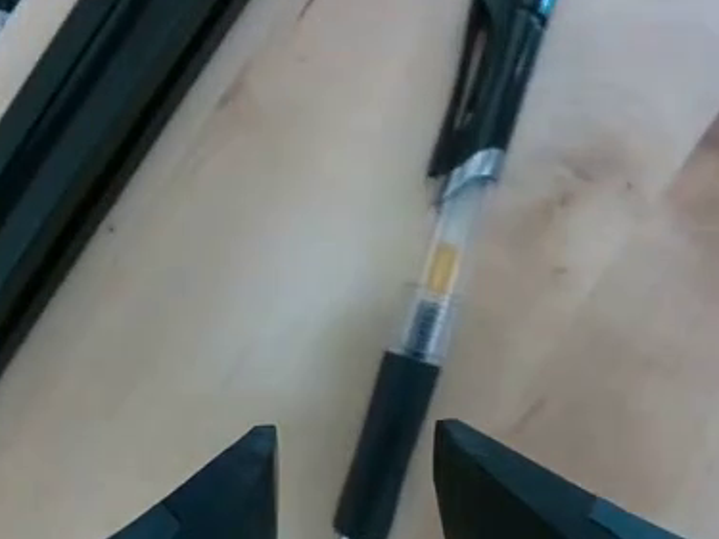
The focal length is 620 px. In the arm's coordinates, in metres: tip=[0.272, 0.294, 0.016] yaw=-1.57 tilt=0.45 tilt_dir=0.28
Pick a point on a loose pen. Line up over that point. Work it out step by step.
Loose pen: pixel (415, 405)
Where the gripper would land: (355, 445)
Offset right in the image ≈ 0.011 m
Offset up in the image ≈ 0.008 m
Image right, in the arm's axes = (cos(yaw), sin(yaw)) = (cos(-1.57), sin(-1.57)) = (0.001, -1.000)
Image up, in the arm's axes = (-sin(yaw), cos(yaw)) = (1.000, 0.001)
Move = offset right × image right + offset up × image up = 0.011 × (0.001, -1.000) + 0.008 × (1.000, 0.001) = (0.008, -0.011) m
Goal = tip + move = (0.272, 0.294) + (0.008, -0.011) = (0.280, 0.283) m
Length of the move = √(0.008² + (-0.011)²) = 0.014 m
Lined up to begin with (within 0.02 m)? 0.014 < 0.02, so yes
